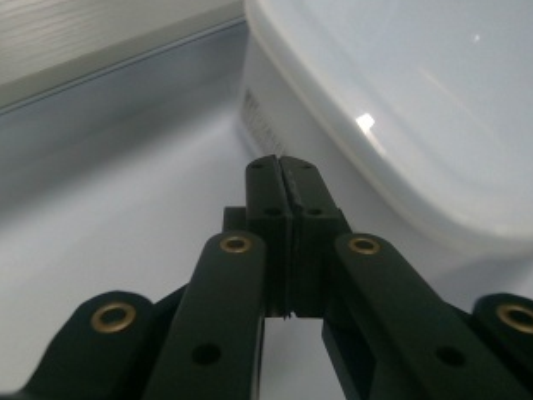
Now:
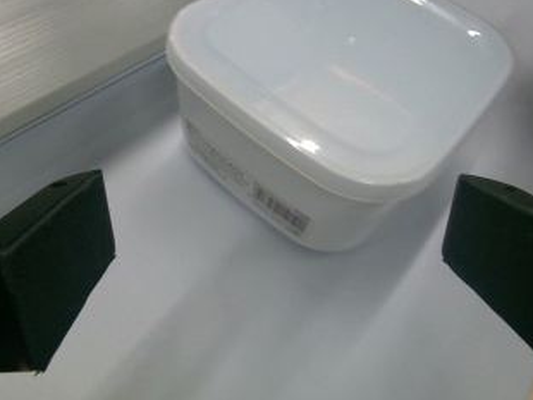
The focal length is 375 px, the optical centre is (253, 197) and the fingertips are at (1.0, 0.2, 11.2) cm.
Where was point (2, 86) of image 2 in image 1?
[41, 34]
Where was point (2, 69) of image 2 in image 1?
[44, 13]
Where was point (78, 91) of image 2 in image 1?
[126, 55]
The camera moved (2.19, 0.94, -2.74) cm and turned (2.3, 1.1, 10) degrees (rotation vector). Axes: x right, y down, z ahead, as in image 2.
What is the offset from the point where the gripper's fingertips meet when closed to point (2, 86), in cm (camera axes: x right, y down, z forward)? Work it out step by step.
Same point in image 1: (41, 34)
Lens distortion: small
Corrected for the turn = (41, 34) rotated by (-2.3, -1.1, -10) degrees = (11, 89)
Disparity in x = 11 - 2 = 9 px, too small to triangulate
Estimated depth: about 17.8 cm
Right of the camera: about -12.0 cm
Down from the camera: about -5.4 cm
Offset = (right, down, depth) - fingertips = (-12.0, -5.4, 17.8) - (1.0, 0.2, 11.2) = (-13.0, -5.6, 6.6) cm
Between the fingers? no
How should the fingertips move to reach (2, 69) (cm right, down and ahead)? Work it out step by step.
Same point in image 1: (44, 13)
Lens distortion: small
Corrected for the turn = (44, 13) rotated by (-2.3, -1.1, -10) degrees = (11, 68)
Disparity in x = 11 - 2 = 9 px, too small to triangulate
Estimated depth: about 18.5 cm
Right of the camera = (x - centre x) * depth / focal length = (2 - 253) * 18.5 / 375 = -12.4 cm
Down from the camera = (y - centre y) * depth / focal length = (69 - 197) * 18.5 / 375 = -6.3 cm
Offset = (right, down, depth) - fingertips = (-12.4, -6.3, 18.5) - (1.0, 0.2, 11.2) = (-13.4, -6.5, 7.3) cm
Between the fingers? no
